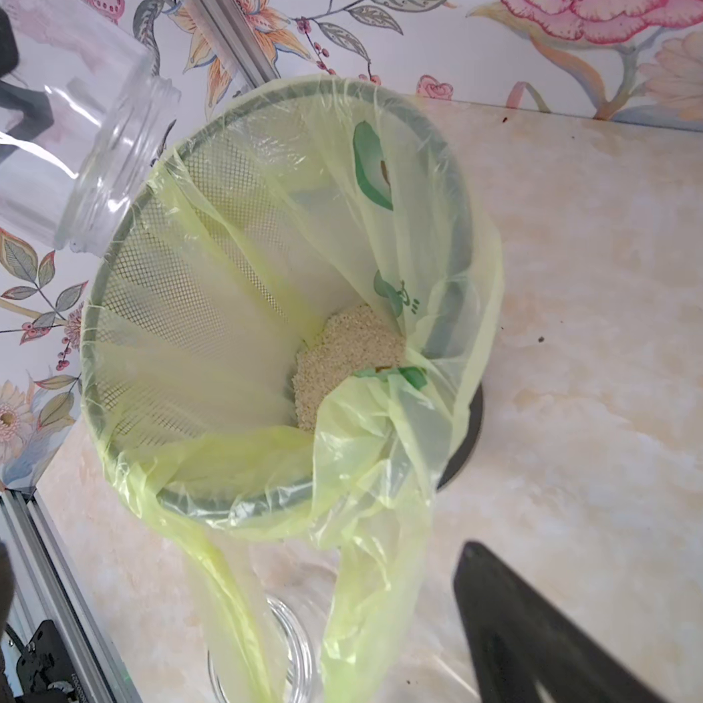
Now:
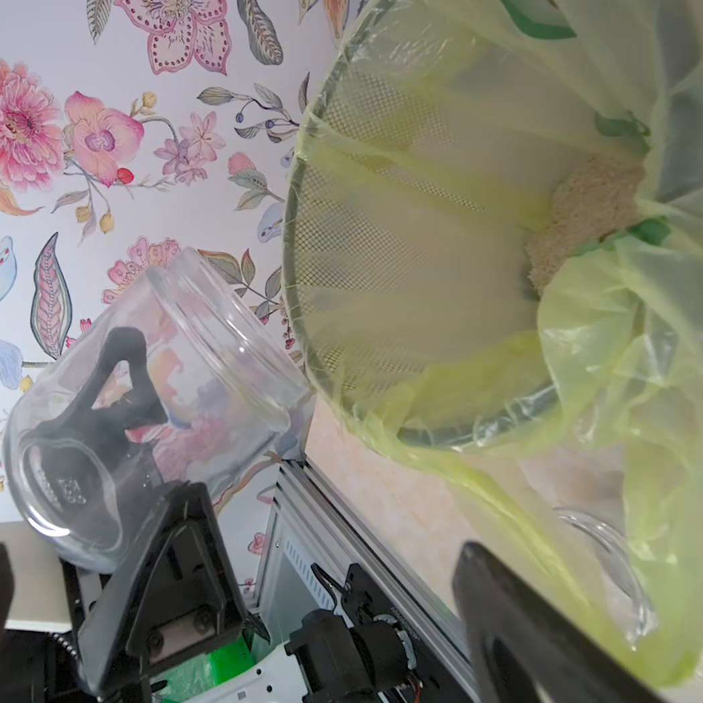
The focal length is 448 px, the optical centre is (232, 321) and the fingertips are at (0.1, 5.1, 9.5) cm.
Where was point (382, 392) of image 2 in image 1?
[152, 446]
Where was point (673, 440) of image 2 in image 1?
[381, 553]
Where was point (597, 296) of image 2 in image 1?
[366, 416]
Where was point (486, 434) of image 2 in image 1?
[241, 514]
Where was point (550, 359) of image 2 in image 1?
[316, 459]
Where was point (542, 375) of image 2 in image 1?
[303, 471]
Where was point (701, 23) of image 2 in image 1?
[476, 242]
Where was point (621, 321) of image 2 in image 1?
[375, 443]
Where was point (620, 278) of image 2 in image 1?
[386, 407]
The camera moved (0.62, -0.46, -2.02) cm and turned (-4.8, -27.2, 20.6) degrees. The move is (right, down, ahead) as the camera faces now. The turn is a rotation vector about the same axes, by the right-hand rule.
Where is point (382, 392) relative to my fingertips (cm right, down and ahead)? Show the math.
Same point in image 1: (152, 446)
Lens distortion: small, but non-square pixels can throw off triangulation
Depth: about 25.7 cm
Right of the camera: about 8.6 cm
Down from the camera: about 3.8 cm
From the fingertips = (right, down, depth) - fingertips = (8.6, 3.8, 25.7) - (0.1, 5.1, 9.5) = (8.5, -1.3, 16.2) cm
Between the fingers? no
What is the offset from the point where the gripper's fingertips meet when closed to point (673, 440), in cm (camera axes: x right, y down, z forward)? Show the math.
Same point in image 1: (381, 553)
Lens distortion: small
With the camera's turn undone = (381, 553) rotated by (4.8, 27.2, -20.6) degrees = (778, 453)
Shift in x = 778 - 673 = 105 px
Pixels from centre = 778 - 232 = 546 px
Depth = (focal length * move right - pixels from centre * move ahead) / shift = (448 * 0.62 - 546 * (-2.02)) / 105 = (277.76 - (-1102.92)) / 105 = 1380.68 / 105 = 13.1 cm
Right of the camera: about 12.9 cm
Down from the camera: about 3.3 cm
From the fingertips = (right, down, depth) - fingertips = (12.9, 3.3, 13.1) - (0.1, 5.1, 9.5) = (12.8, -1.8, 3.6) cm
Between the fingers? no
